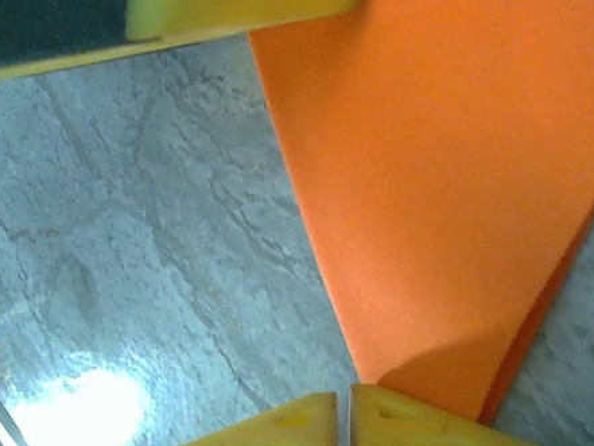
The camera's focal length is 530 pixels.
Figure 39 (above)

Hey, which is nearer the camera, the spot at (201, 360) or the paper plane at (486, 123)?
The paper plane at (486, 123)
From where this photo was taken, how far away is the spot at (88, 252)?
155 mm
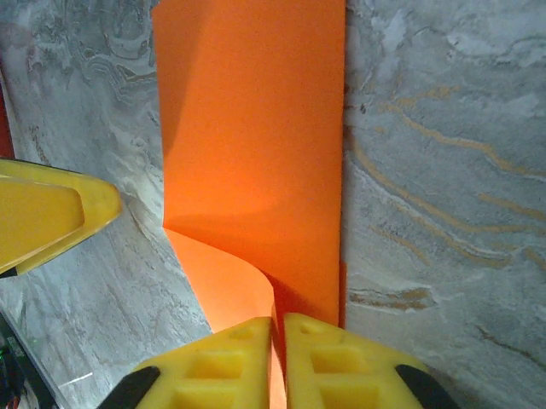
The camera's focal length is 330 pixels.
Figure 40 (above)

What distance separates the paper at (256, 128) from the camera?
117 mm
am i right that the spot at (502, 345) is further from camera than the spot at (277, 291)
No
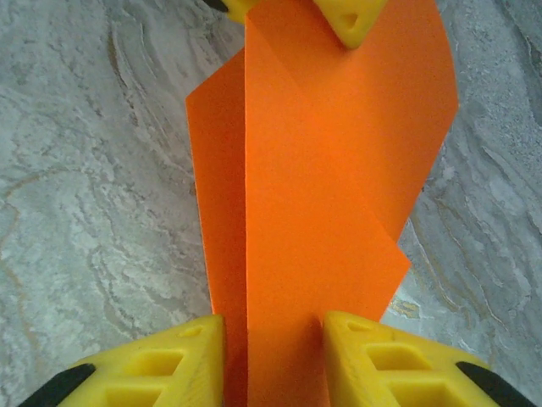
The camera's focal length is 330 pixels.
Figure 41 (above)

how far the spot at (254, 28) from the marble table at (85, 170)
67 mm
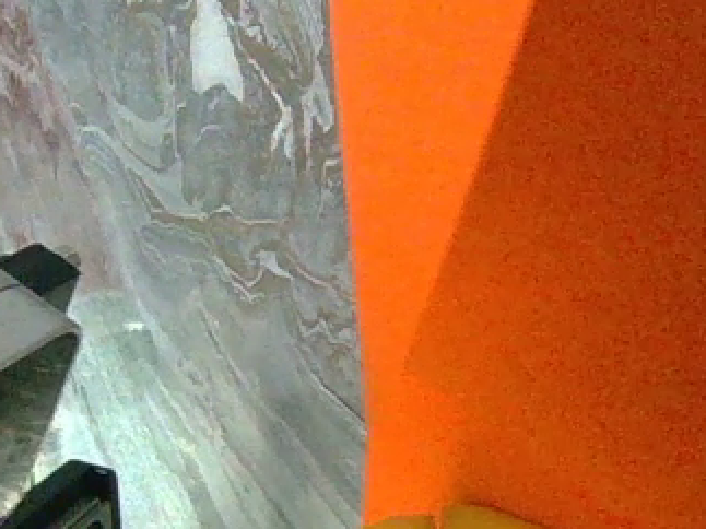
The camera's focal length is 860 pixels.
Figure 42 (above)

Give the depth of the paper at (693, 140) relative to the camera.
58 mm
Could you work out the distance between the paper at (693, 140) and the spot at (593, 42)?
11 mm
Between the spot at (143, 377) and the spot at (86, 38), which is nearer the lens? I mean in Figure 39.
The spot at (86, 38)
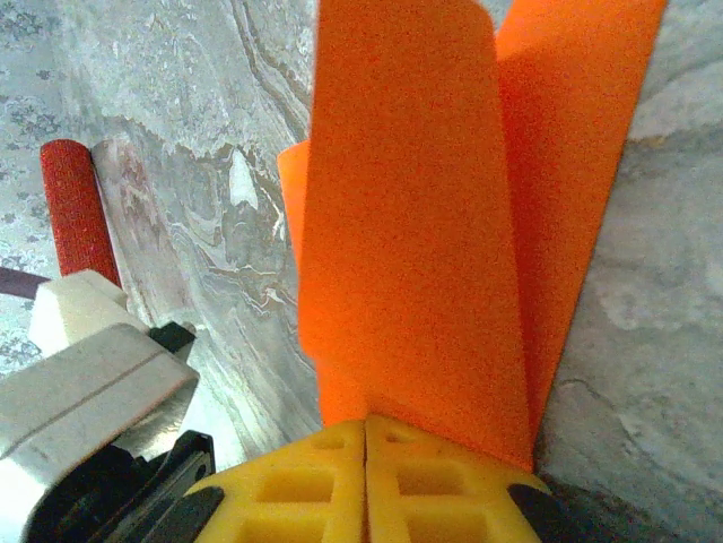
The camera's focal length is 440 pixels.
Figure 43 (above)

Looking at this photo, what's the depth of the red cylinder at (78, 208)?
357 mm
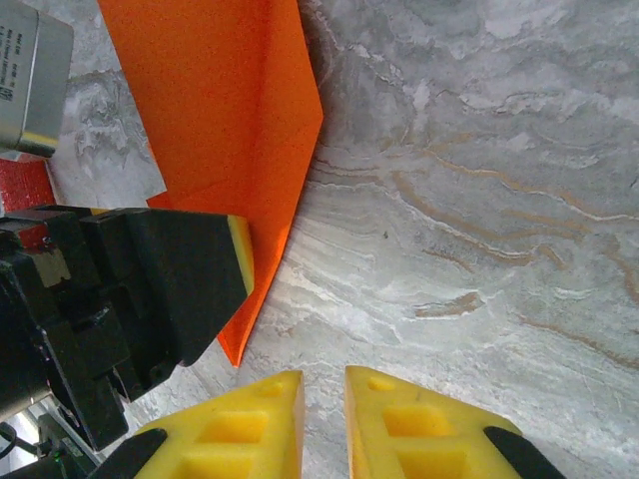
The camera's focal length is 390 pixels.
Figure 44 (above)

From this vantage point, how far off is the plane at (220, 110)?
166 mm
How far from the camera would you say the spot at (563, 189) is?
106 mm
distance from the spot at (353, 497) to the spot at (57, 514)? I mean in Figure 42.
71 mm
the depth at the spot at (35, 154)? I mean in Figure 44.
120 mm
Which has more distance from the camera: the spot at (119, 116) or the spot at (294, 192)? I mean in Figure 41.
The spot at (119, 116)
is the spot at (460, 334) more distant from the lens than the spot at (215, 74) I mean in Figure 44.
No
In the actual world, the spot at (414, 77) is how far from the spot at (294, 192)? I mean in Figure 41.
83 mm
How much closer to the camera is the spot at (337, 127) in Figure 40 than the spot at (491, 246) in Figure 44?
22 mm
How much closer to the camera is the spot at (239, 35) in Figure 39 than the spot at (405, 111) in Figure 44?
31 mm
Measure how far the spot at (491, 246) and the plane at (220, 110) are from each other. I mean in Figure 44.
121 mm
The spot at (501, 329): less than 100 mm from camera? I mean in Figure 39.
Yes
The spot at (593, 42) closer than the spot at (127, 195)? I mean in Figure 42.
Yes
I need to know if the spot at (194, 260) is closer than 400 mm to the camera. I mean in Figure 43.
Yes
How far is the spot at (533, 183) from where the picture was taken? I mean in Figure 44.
111 mm
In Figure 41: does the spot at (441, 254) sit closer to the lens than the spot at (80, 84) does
No
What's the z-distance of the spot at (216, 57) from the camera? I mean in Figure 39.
109 mm
